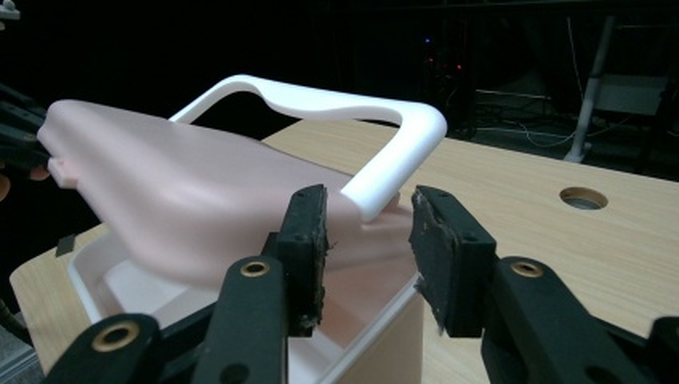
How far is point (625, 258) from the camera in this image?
339 mm

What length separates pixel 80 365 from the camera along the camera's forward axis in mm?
47

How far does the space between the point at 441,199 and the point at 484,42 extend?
7.498 ft

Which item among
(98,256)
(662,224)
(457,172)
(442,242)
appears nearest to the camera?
(442,242)

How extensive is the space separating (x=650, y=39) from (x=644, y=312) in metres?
1.620

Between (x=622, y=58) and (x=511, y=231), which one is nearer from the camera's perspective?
(x=511, y=231)

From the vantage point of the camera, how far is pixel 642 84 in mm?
1329

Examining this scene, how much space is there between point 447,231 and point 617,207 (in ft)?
1.441

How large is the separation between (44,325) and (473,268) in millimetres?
472

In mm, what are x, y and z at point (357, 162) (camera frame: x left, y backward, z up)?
(-31, -575, 48)

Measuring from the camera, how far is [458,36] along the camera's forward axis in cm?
185.7

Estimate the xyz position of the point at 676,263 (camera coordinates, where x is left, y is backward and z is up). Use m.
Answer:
(-0.319, -0.327, -0.068)

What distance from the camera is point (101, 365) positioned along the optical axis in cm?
4.7

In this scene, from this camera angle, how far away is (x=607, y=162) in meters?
1.555

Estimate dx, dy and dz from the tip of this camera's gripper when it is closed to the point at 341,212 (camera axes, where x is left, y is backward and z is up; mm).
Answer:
(8, -14, -1)

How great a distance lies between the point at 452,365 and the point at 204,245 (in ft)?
0.832

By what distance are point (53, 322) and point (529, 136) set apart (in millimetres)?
2056

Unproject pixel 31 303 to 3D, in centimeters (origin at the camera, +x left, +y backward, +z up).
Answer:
(35.7, -40.2, -13.0)

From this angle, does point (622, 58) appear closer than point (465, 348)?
No

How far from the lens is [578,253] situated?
1.156 ft

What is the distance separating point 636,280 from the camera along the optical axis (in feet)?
1.042

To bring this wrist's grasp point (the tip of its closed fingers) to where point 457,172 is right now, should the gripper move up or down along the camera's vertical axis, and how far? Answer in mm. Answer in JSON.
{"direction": "up", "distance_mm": 35}

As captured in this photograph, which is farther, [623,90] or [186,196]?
[623,90]

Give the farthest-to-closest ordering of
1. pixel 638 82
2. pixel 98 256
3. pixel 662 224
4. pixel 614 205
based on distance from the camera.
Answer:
1. pixel 638 82
2. pixel 614 205
3. pixel 662 224
4. pixel 98 256

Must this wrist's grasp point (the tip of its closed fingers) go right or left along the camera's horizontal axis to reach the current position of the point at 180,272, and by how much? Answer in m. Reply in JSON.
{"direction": "left", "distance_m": 0.053}

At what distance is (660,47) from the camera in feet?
4.486

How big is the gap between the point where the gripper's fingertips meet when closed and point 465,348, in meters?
0.233
